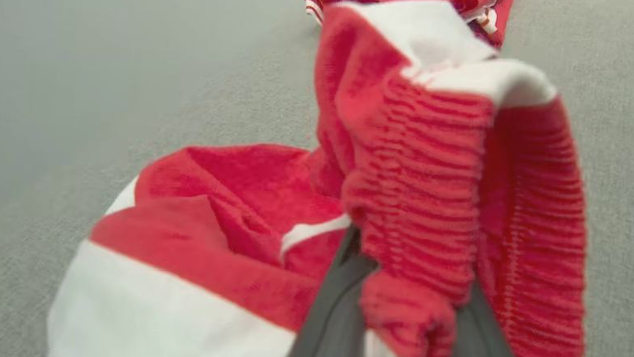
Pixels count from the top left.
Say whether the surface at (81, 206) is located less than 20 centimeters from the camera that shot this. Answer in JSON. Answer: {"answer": false}
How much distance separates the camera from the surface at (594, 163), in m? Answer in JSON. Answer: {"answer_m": 0.213}
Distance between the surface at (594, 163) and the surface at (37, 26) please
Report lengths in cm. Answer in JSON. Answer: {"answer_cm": 62.6}
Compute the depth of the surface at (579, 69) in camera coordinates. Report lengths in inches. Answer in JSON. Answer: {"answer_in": 11.7}
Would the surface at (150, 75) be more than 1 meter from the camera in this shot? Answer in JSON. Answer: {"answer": false}
